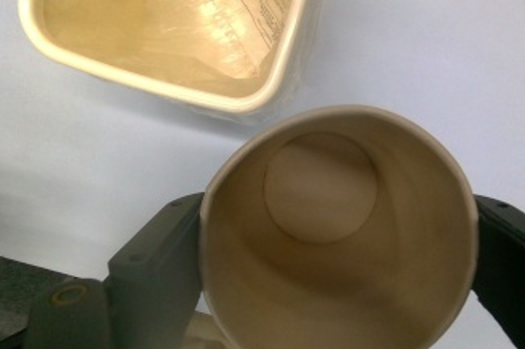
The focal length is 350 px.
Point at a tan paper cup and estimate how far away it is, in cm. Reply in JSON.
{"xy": [338, 210], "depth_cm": 15.8}
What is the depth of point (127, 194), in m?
0.368
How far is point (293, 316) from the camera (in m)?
0.096
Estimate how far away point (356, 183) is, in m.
0.157
